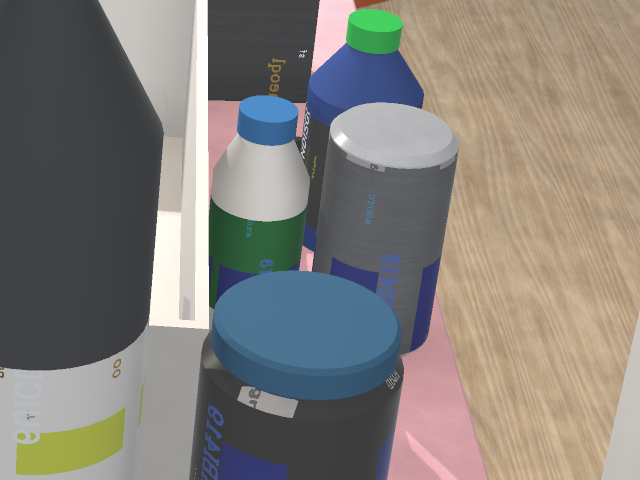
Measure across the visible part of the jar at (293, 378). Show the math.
Physical size ≈ 7.9 cm
Edges: (199, 370), (400, 389)
Size in pixels = √((400 - 199)² + (389 - 370)²) = 202 px
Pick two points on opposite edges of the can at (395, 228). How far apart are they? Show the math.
Physical size ≈ 6.4 cm
Edges: (319, 216), (443, 237)
Size in pixels = √((443 - 319)² + (237 - 216)²) = 126 px
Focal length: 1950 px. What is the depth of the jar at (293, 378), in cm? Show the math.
Distance = focal length × physical size / size in pixels = 1950 × 7.9 / 202 = 76.3 cm
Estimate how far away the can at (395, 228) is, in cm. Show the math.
Distance = focal length × physical size / size in pixels = 1950 × 6.4 / 126 = 99.0 cm
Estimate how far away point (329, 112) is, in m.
1.067
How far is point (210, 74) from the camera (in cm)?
125.2
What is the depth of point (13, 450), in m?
0.727
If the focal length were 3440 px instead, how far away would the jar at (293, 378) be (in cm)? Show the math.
Distance = focal length × physical size / size in pixels = 3440 × 7.9 / 202 = 134.5 cm
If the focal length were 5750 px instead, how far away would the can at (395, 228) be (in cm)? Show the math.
Distance = focal length × physical size / size in pixels = 5750 × 6.4 / 126 = 292.1 cm
